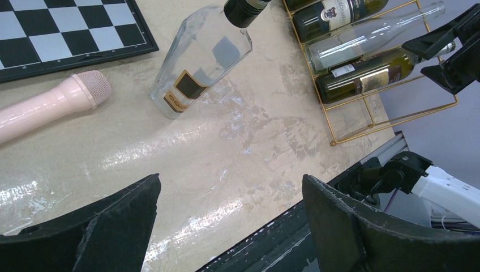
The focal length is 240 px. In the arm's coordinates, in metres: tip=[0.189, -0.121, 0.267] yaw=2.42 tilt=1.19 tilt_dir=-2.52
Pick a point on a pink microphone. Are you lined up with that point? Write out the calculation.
Pink microphone: at (84, 90)
Where the gripper would land, going straight down: (150, 196)
Offset right in the image ~ -0.104 m
Offset up in the image ~ 0.126 m
Image right, in the arm's axes = (cos(yaw), sin(yaw)) = (cos(2.42), sin(2.42)) = (-0.751, 0.661)
Image up, in the arm's axes = (-sin(yaw), cos(yaw)) = (-0.661, -0.751)
Move = offset right * image right + offset up * image up = -0.104 * (-0.751, 0.661) + 0.126 * (-0.661, -0.751) = (-0.005, -0.163) m
Target = tip + move = (0.189, -0.121) + (-0.005, -0.163) = (0.184, -0.284) m
Distance to move = sqrt((-0.005)**2 + (-0.163)**2) = 0.163 m
Lined up (within 0.02 m)? 0.163 >= 0.02, so no
